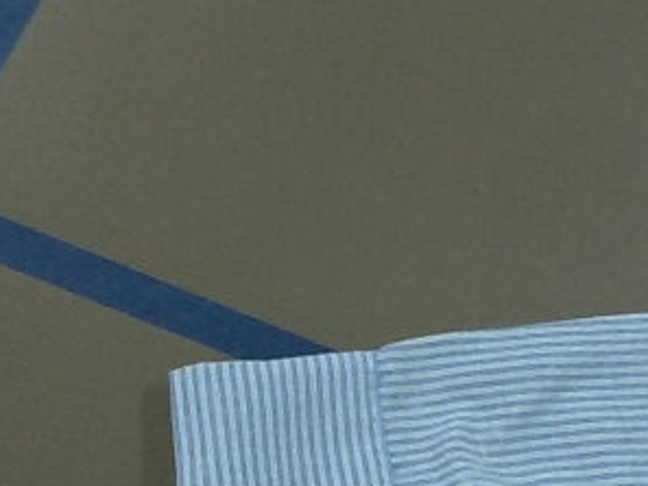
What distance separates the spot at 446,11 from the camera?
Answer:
about 25.9 centimeters
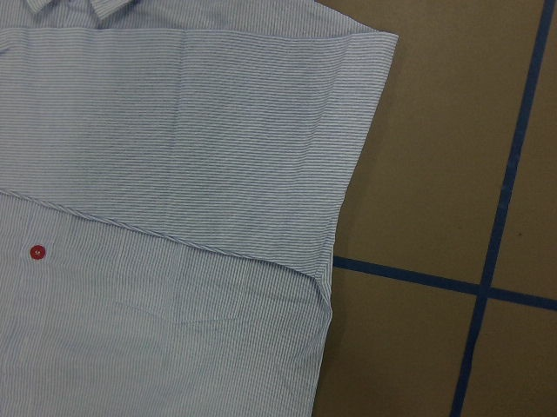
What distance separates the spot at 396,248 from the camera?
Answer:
about 35.7 centimeters
